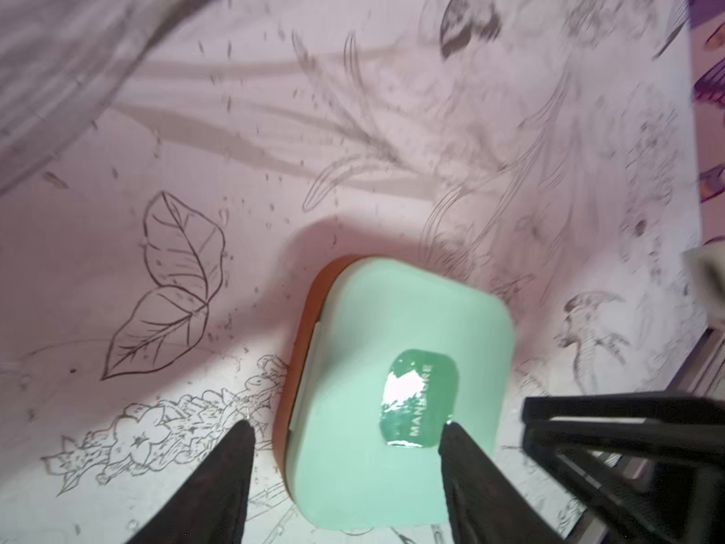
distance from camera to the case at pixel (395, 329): 13cm.
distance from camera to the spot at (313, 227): 14cm.
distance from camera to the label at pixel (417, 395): 14cm.
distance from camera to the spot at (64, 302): 10cm.
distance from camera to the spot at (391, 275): 13cm.
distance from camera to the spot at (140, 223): 11cm.
